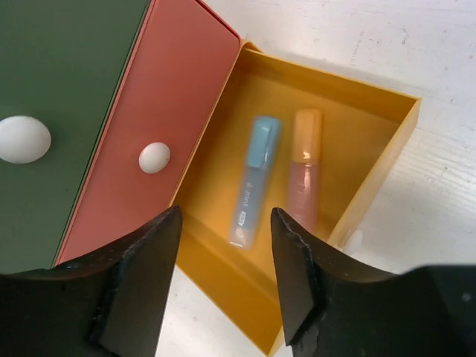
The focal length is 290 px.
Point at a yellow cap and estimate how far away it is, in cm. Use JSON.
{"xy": [308, 119], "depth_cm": 22.7}
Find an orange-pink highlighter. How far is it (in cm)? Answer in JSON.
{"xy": [303, 193], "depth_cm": 22.9}
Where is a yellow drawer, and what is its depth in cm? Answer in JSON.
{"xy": [369, 119], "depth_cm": 21.6}
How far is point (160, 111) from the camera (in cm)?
17.3
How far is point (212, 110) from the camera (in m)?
0.206
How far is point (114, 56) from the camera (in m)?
0.138
